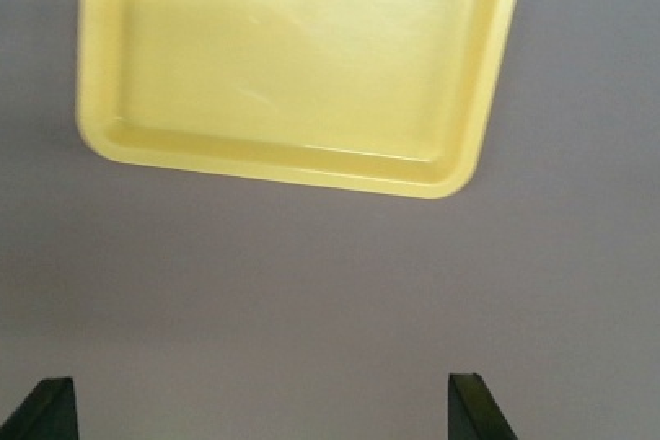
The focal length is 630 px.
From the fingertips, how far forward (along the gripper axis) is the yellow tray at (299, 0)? 0.369 m
